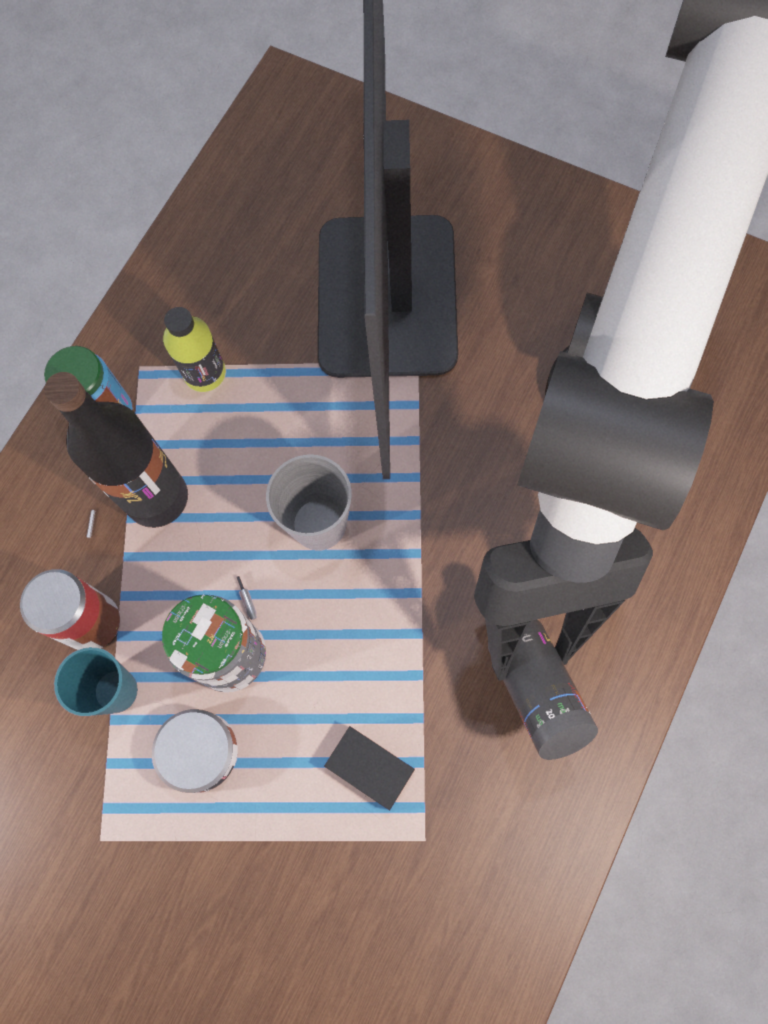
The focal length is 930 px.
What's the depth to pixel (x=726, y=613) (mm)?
1649
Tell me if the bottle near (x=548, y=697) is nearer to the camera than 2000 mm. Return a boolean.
True
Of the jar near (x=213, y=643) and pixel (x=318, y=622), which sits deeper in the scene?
pixel (x=318, y=622)
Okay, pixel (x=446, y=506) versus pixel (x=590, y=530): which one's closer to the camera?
pixel (x=590, y=530)
